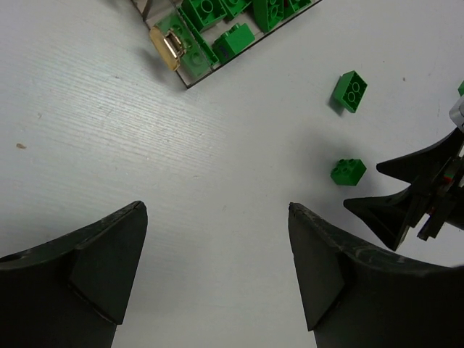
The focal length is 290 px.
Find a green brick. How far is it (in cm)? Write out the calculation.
Location: (234, 40)
Edges: (216, 54), (249, 29)
Size in pixels = √((249 - 216)² + (54 - 29)²) = 41 px
Physical size ≈ 4.2 cm
Depth = focal length × physical size / size in pixels = 290 × 4.2 / 41 = 29.7 cm
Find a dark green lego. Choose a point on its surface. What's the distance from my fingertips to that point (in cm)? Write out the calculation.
Where the fingertips would meet: at (216, 208), depth ≈ 14.9 cm
Dark green lego: at (349, 172), depth ≈ 37.0 cm
Forward = object depth - fingertip depth = 37.0 - 14.9 = 22.1 cm
Right of the fingertips ≈ 16.5 cm
Down from the fingertips ≈ -2.3 cm
Distance = √(forward² + right² + down²) = √(22.1² + 16.5² + (-2.3)²) = 27.7 cm
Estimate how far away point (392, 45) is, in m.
0.445
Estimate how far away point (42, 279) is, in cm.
6.6
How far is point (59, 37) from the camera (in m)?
0.246
